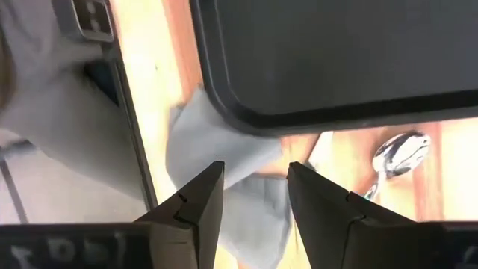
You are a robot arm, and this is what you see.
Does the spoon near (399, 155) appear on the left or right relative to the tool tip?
right

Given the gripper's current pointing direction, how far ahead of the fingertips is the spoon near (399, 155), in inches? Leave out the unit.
4.9

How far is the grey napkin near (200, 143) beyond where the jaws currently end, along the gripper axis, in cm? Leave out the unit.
17.5

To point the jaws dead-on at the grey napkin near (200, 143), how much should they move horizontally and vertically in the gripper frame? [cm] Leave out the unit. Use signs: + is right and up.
(-5.5, -5.8)

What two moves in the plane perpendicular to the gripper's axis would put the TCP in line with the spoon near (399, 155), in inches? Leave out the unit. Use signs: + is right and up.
(6.0, -2.0)

